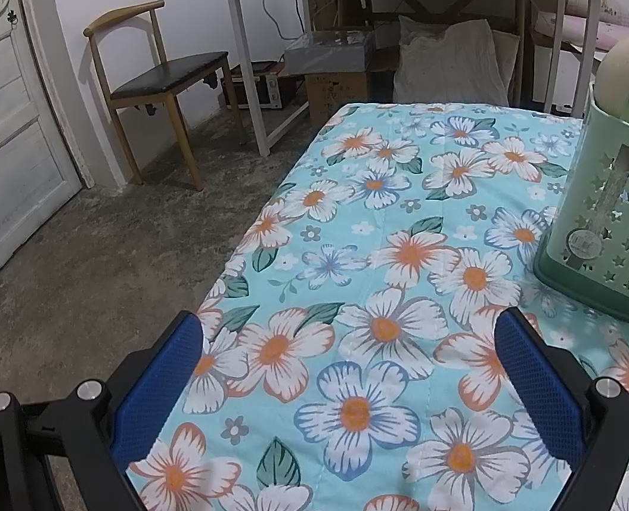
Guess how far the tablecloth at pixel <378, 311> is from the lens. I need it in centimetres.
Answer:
about 23 cm
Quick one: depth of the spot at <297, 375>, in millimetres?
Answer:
about 210 mm
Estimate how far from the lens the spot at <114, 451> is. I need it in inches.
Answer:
about 2 in
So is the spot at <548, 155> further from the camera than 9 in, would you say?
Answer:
yes
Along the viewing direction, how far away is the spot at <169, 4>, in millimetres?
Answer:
about 1265 mm
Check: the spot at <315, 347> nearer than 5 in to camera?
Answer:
no
